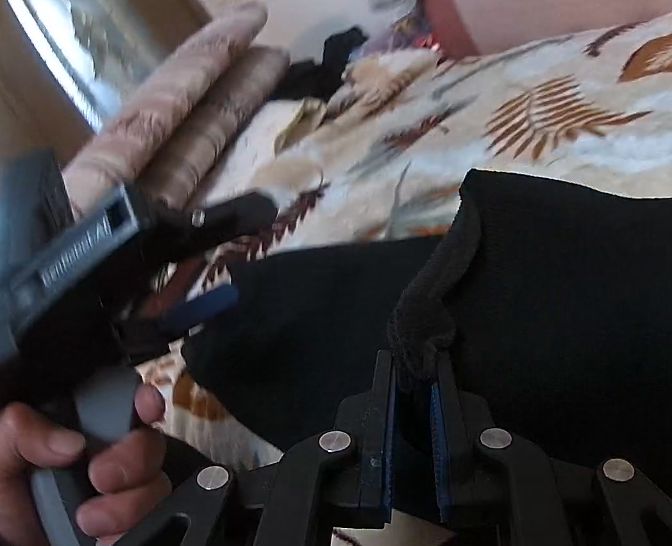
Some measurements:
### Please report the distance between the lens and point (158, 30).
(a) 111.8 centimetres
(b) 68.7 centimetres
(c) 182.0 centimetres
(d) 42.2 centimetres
a

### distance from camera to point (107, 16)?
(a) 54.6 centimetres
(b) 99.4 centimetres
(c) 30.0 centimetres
b

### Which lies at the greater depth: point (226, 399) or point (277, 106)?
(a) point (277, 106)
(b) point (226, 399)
a

